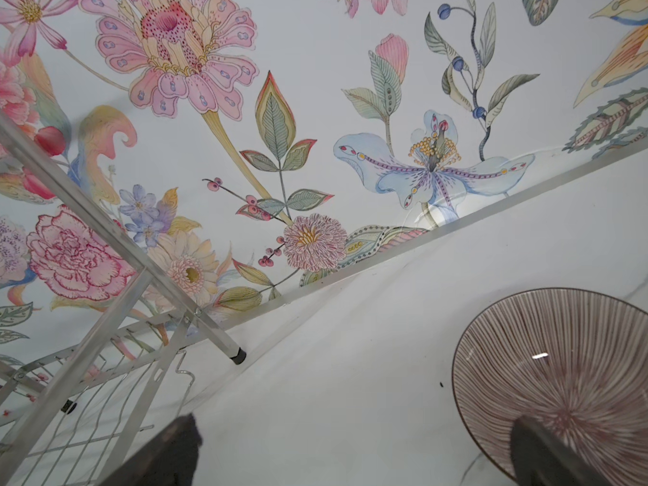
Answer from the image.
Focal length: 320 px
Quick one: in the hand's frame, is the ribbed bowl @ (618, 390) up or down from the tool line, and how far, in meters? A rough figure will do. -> It's 0.06 meters down in the gripper's frame.
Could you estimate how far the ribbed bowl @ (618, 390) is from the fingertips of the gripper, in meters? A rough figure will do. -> The gap is 0.18 meters.
